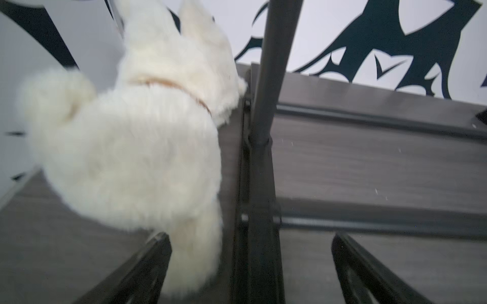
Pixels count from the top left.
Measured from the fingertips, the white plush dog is 0.085 meters away.
